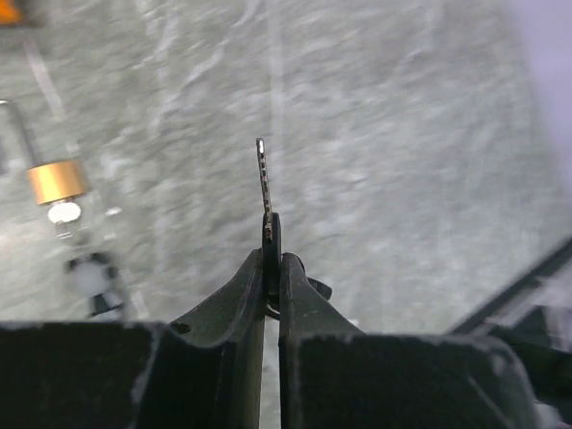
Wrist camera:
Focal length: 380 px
(1) What depth would a depth sensor at the camera report for the spot at pixel (340, 84) in millimetres?
Solution: Approximately 399 mm.
(2) The spot at pixel (41, 284) — depth in millimetres?
Solution: Approximately 270 mm.
(3) Length of the straight line joining the spot at pixel (505, 196) and the spot at pixel (556, 109) in millimetres?
Solution: Approximately 192 mm.
(4) What is the direct line distance between the spot at pixel (41, 284) and the spot at pixel (149, 63) in millimetres?
Solution: Approximately 192 mm.
(5) Is the spot at pixel (358, 302) nearer to the camera than the spot at pixel (149, 63), or the other way round?
Solution: The spot at pixel (149, 63).
(6) Which object lies further away from the lens, the spot at pixel (505, 196) or the spot at pixel (6, 318)?
Solution: The spot at pixel (505, 196).
(7) How far does the camera sit from the spot at pixel (556, 109) in millimetres?
Solution: Approximately 568 mm.
